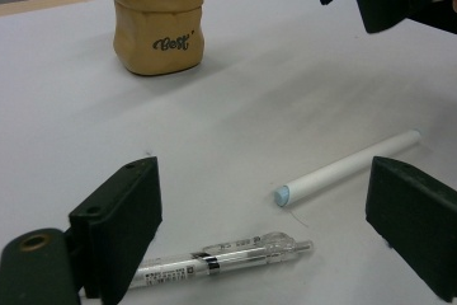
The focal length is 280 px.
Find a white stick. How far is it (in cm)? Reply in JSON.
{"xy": [356, 162], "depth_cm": 20.0}
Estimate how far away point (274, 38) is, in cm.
35.1
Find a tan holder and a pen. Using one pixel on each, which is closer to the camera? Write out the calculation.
Tan holder: at (159, 42), depth ≈ 23.6 cm
Pen: at (271, 248), depth ≈ 14.8 cm
Depths: 14.8 < 23.6
Closer: pen
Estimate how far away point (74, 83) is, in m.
0.241
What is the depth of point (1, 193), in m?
0.161
